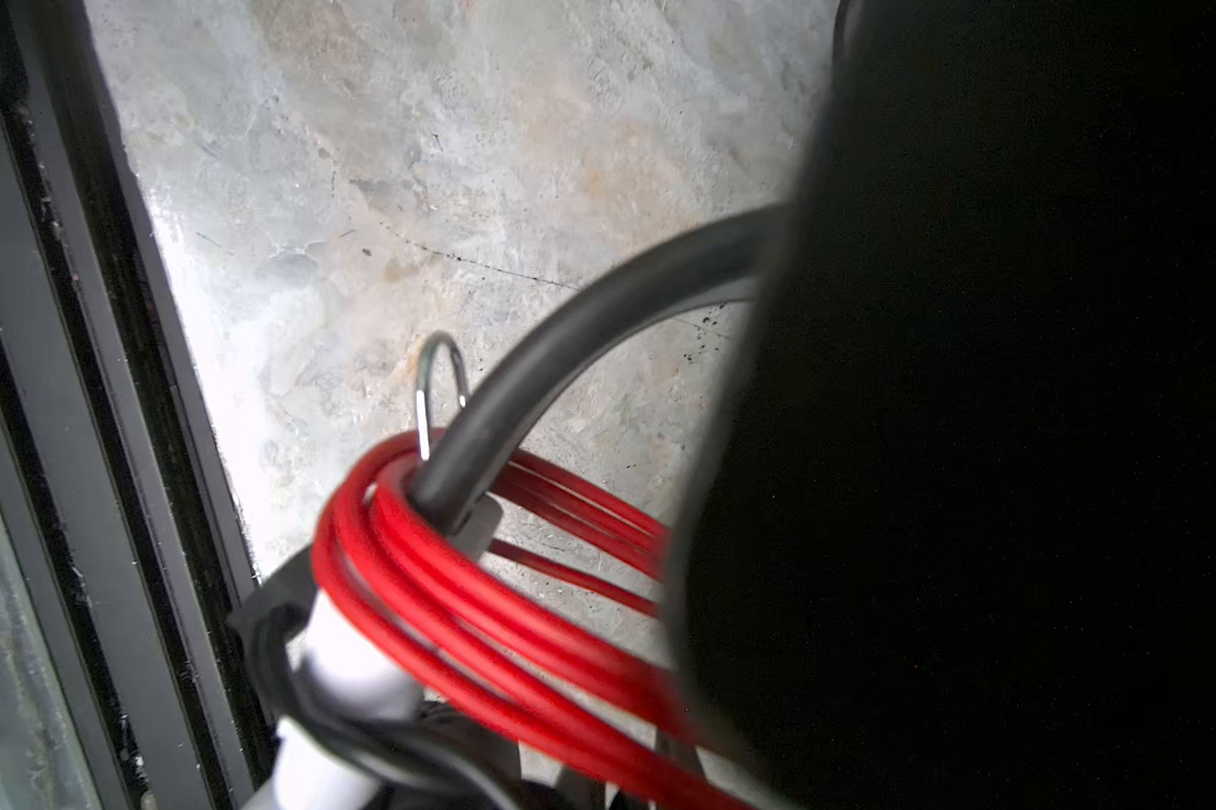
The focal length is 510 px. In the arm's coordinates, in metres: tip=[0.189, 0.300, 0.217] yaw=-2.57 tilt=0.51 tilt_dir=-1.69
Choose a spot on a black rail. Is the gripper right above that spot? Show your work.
Black rail: at (116, 396)
Where the gripper would land: (499, 513)
Gap right in the picture ~ -0.168 m
Gap up in the picture ~ 0.062 m
Picture right, in the arm's axes = (cos(yaw), sin(yaw)) = (cos(-2.57), sin(-2.57)) = (-0.841, -0.541)
Picture up, in the arm's axes = (-sin(yaw), cos(yaw)) = (0.541, -0.841)
Move = gap right * picture right + gap up * picture up = -0.168 * (-0.841, -0.541) + 0.062 * (0.541, -0.841) = (0.175, 0.039) m
Goal = tip + move = (0.189, 0.300) + (0.175, 0.039) = (0.364, 0.339) m
Length of the move = sqrt(0.175**2 + 0.039**2) = 0.179 m
Lined up (within 0.02 m)? 0.179 >= 0.02, so no
